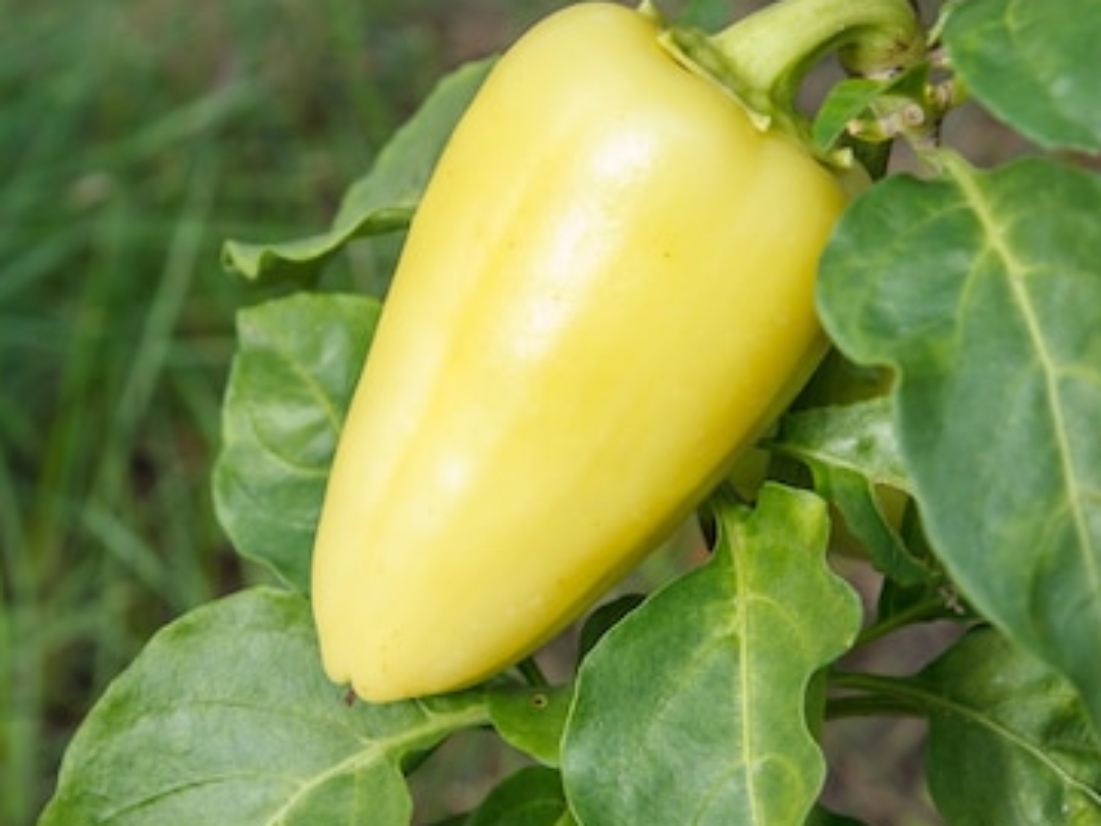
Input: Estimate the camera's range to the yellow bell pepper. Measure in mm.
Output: 574 mm.
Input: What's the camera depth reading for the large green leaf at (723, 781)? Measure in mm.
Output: 580 mm.
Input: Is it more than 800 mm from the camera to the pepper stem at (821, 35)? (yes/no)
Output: No.
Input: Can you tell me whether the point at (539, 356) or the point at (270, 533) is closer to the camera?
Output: The point at (539, 356).
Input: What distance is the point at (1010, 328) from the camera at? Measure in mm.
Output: 537 mm.
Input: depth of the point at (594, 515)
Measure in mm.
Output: 586 mm.
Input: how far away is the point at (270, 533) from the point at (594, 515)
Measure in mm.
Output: 111 mm.
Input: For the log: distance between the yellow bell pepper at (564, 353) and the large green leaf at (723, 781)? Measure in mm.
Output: 70 mm.
